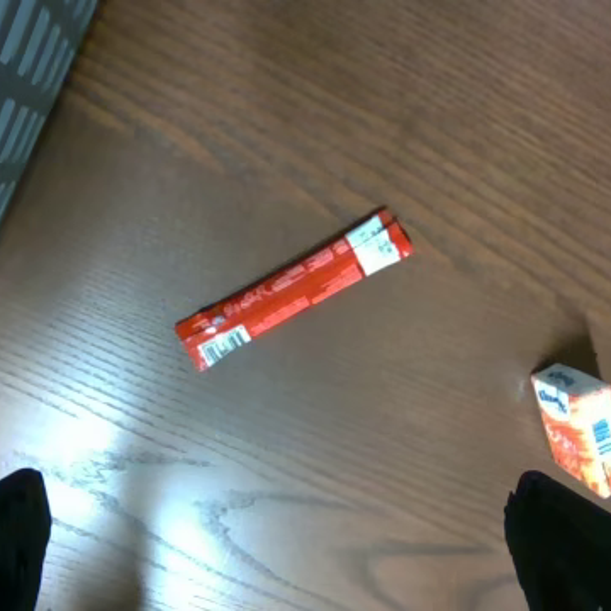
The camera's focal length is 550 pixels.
Would a gripper nudging the small orange box at [581, 418] straight to the image's closest side edge push it right or left?
Right.
As seen from the camera, a string stretched from the gripper to the red stick packet at [374, 245] would run in which direction, right or left?
Right.
